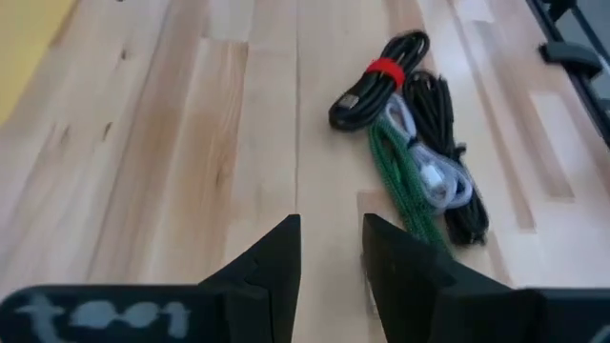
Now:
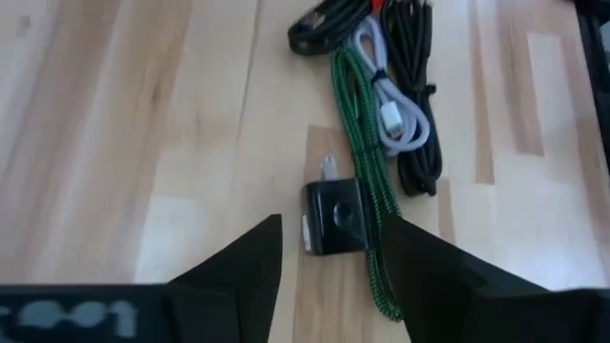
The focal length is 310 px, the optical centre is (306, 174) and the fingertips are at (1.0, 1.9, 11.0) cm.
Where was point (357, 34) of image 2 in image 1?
[387, 109]
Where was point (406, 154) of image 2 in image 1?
[453, 210]
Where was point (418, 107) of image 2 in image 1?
[454, 166]
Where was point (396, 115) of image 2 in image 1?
[436, 176]
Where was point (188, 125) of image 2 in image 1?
[249, 200]
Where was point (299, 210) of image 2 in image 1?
[363, 276]
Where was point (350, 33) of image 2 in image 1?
[381, 109]
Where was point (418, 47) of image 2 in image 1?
[442, 115]
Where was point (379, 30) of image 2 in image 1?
[404, 103]
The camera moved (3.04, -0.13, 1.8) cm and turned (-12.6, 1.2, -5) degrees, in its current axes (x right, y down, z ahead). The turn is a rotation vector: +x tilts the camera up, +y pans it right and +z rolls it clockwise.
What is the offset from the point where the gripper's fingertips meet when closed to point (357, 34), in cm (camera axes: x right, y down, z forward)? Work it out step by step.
Same point in image 1: (387, 109)
Lens distortion: small
Without the rotation = (387, 109) rotated by (12.6, -1.2, 5) degrees = (394, 42)
Shift in x = 394 - 357 = 37 px
Pixels from centre = 394 - 306 = 88 px
Depth = (focal length · move right - pixels from centre · move ahead) / shift = (310 · 3.04 - 88 · 1.8) / 37 = (942.4 - 158.4) / 37 = 784 / 37 = 21.2 cm
Right of the camera = (x - centre x) · depth / focal length = (357 - 306) · 21.2 / 310 = 3.5 cm
Down from the camera = (y - centre y) · depth / focal length = (34 - 174) · 21.2 / 310 = -9.6 cm
From the fingertips = (right, down, depth) - fingertips = (3.5, -9.6, 21.2) - (1.0, 1.9, 11.0) = (2.5, -11.5, 10.2) cm
Between the fingers? no
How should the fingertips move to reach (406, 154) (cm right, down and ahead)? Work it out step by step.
Same point in image 1: (453, 210)
Lens distortion: small
Without the rotation = (453, 210) rotated by (12.6, -1.2, 5) degrees = (444, 154)
Shift in x = 444 - 406 = 38 px
Pixels from centre = 444 - 306 = 138 px
Depth = (focal length · move right - pixels from centre · move ahead) / shift = (310 · 3.04 - 138 · 1.8) / 38 = (942.4 - 248.4) / 38 = 694 / 38 = 18.3 cm
Right of the camera = (x - centre x) · depth / focal length = (406 - 306) · 18.3 / 310 = 5.9 cm
Down from the camera = (y - centre y) · depth / focal length = (154 - 174) · 18.3 / 310 = -1.2 cm
From the fingertips = (right, down, depth) - fingertips = (5.9, -1.2, 18.3) - (1.0, 1.9, 11.0) = (4.9, -3.1, 7.3) cm
Between the fingers? no
